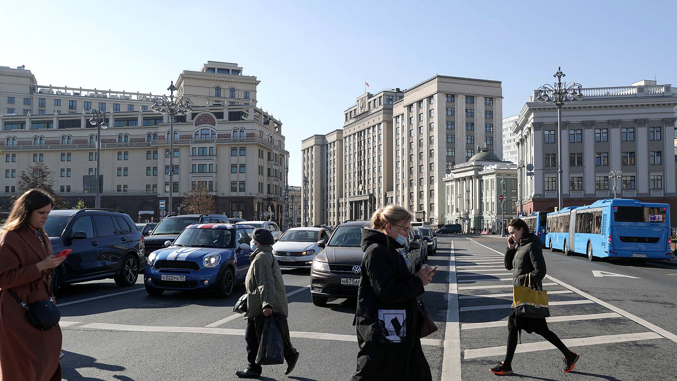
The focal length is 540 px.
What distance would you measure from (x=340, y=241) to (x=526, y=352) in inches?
224

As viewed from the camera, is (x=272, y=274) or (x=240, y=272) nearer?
(x=272, y=274)

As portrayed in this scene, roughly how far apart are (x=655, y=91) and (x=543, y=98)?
154 feet

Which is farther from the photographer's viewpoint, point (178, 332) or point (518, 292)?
point (178, 332)

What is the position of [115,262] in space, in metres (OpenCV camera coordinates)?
(-5.52, 1.79, 13.38)

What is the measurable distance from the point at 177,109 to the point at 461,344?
117 feet

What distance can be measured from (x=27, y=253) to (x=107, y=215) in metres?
10.2

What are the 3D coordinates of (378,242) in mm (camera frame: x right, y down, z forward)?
(273, 357, 3725)

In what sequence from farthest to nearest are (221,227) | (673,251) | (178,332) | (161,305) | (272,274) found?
(673,251), (221,227), (161,305), (178,332), (272,274)

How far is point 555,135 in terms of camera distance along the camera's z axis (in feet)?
247

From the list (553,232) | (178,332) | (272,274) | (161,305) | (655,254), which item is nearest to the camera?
(272,274)

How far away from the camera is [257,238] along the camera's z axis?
6145mm

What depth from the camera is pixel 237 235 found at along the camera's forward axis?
13000mm

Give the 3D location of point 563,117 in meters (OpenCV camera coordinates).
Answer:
(30.97, -10.09, 74.38)

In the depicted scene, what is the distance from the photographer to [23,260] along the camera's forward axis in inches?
160

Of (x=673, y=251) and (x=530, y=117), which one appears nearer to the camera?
(x=673, y=251)

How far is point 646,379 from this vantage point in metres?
5.74

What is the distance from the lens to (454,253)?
3109cm

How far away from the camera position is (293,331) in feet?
27.2

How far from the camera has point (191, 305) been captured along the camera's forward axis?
1080 cm

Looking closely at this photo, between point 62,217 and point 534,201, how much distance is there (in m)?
69.5

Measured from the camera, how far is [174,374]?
5.87m

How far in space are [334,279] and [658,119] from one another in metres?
76.7
